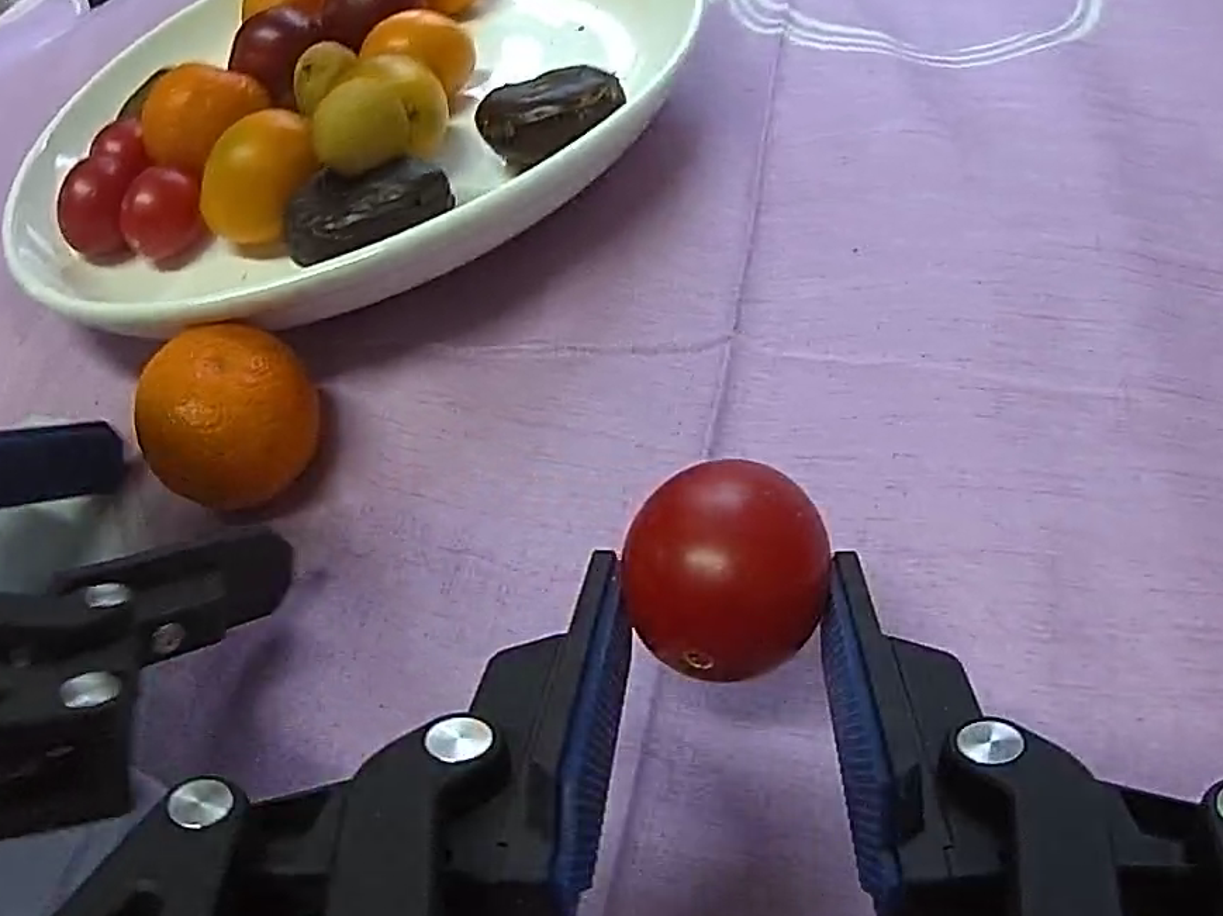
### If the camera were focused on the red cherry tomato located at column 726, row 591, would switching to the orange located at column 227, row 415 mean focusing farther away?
yes

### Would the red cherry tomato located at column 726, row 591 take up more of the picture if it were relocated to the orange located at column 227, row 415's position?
no

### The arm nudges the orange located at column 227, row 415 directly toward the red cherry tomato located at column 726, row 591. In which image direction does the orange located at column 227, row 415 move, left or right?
right

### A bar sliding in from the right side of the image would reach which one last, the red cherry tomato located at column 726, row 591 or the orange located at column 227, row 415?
the orange

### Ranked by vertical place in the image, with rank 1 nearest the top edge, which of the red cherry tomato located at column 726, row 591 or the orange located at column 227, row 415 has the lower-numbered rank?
the orange

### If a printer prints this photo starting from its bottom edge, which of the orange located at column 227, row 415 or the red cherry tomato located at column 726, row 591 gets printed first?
the red cherry tomato

